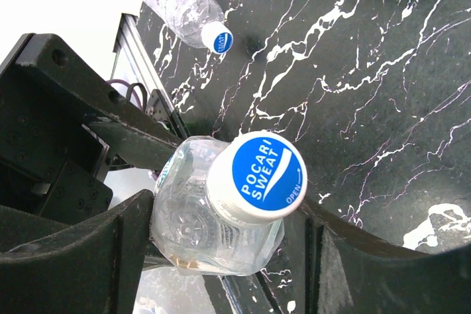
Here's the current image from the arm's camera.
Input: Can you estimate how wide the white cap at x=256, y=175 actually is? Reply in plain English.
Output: My estimate is 36mm.
